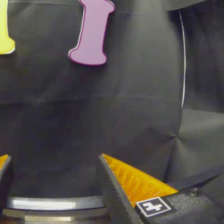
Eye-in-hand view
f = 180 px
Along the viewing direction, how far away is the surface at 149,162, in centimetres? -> 67.8 cm
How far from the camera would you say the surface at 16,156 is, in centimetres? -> 56.9 cm
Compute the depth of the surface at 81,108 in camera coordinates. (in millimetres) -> 608 mm
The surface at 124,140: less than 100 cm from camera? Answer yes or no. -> yes
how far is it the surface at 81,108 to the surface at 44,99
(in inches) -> 5.2 in
